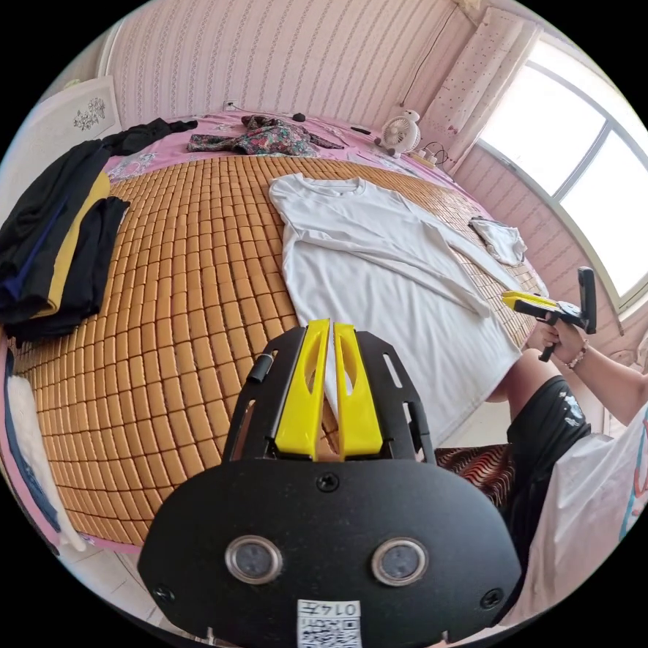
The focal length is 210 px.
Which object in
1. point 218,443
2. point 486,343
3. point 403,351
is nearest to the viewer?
point 218,443

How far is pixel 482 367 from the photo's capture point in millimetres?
369

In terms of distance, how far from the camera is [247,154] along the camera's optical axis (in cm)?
57.6

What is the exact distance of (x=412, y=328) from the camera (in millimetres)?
364

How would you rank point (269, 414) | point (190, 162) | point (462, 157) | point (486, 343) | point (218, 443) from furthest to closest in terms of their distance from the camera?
point (462, 157), point (190, 162), point (486, 343), point (218, 443), point (269, 414)

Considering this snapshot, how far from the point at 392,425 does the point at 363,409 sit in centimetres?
1.2

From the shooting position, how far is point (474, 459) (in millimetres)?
433

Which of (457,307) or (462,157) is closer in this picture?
(457,307)

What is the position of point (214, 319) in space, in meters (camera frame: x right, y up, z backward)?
(-0.164, 0.006, -0.285)

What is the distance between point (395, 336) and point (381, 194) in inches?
21.49

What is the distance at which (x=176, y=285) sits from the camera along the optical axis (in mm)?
295

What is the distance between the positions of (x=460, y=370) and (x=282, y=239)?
0.447 metres

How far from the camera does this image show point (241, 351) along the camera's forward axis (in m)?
0.276

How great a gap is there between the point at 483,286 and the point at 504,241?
0.532 metres

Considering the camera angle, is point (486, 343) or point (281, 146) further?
point (281, 146)

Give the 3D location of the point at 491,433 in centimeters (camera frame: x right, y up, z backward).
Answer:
(106.4, -71.6, -94.0)

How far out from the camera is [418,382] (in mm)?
316

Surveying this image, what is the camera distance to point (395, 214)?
56.7 cm

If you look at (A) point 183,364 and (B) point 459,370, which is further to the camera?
(B) point 459,370

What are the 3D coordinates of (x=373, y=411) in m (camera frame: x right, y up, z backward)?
(0.018, -0.033, -0.071)

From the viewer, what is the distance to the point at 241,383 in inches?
10.18

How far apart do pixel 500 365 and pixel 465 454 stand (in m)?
0.339

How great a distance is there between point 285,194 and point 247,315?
0.358 metres
